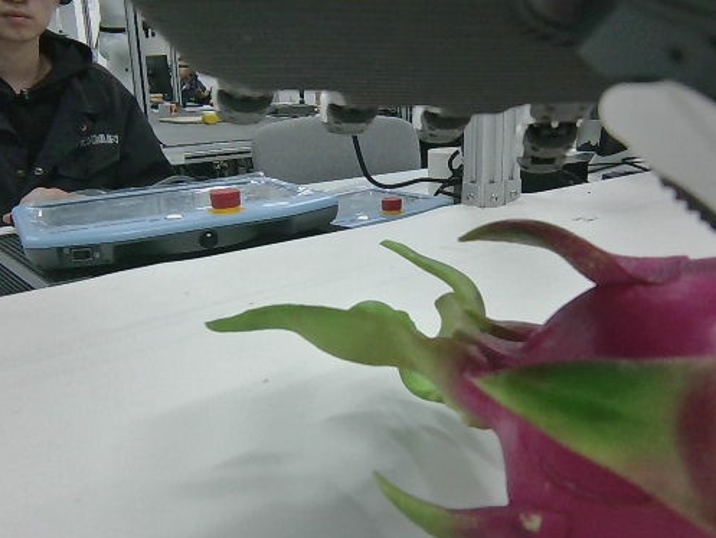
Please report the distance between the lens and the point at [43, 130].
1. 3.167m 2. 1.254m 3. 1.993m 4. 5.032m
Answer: 2. 1.254m
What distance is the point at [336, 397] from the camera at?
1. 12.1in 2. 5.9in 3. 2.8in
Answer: 1. 12.1in
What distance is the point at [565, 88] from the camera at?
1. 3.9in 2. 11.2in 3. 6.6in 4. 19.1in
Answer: 1. 3.9in
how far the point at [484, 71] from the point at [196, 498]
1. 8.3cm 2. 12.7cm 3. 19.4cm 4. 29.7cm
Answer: 3. 19.4cm
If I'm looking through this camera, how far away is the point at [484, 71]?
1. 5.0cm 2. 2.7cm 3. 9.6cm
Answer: 3. 9.6cm
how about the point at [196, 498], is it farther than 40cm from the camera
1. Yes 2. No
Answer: 2. No
